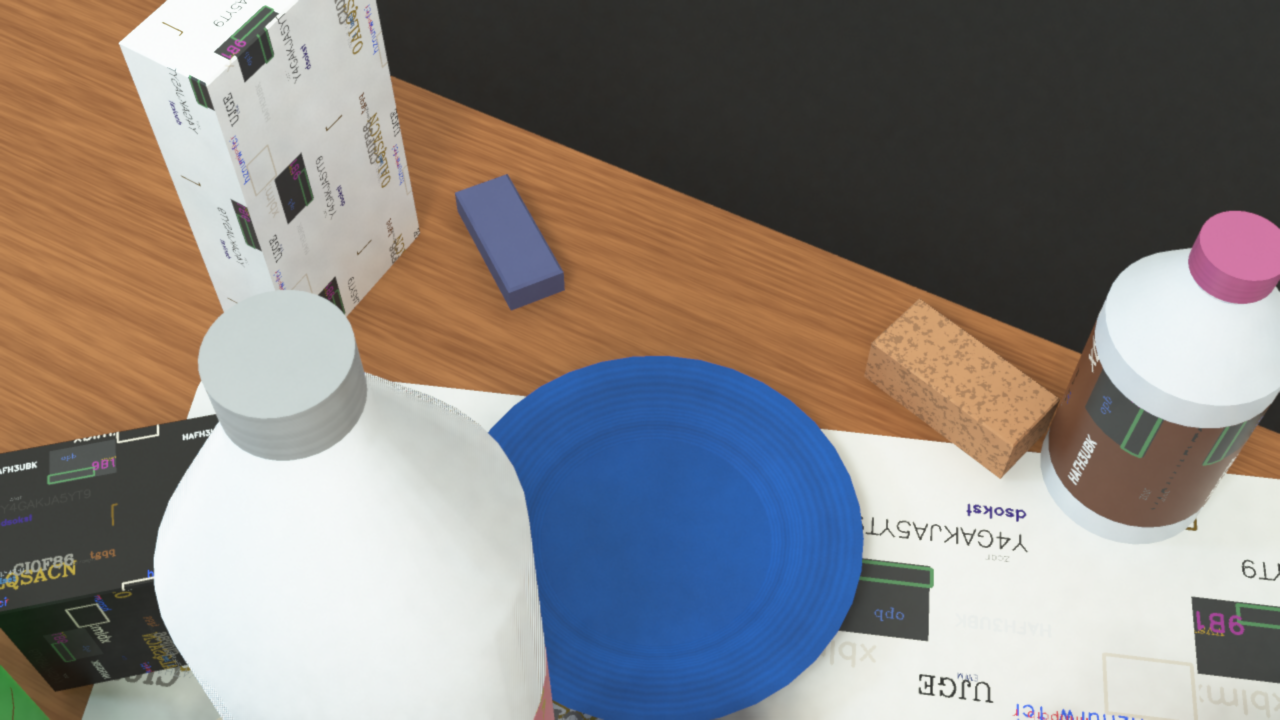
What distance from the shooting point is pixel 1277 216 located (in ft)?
3.094

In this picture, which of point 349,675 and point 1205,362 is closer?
point 349,675

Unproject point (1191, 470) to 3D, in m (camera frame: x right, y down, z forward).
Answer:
(0.207, 0.041, 0.562)

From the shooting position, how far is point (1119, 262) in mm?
1041

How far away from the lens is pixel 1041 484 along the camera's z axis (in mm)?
628

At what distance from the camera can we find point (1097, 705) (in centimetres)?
57.4

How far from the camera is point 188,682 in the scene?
57.9cm

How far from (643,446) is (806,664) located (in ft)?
0.392

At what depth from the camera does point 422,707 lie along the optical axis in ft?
1.111

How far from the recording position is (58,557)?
53.0cm

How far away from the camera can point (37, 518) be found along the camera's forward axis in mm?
538

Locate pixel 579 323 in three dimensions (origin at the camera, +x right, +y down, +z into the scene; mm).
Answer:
(-27, -16, 675)

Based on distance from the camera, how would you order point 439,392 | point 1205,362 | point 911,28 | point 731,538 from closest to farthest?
point 1205,362
point 731,538
point 439,392
point 911,28

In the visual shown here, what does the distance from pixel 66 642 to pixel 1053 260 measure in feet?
2.457

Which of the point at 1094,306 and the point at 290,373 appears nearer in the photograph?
the point at 290,373

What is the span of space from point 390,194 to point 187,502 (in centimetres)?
34.9

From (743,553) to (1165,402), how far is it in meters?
0.174
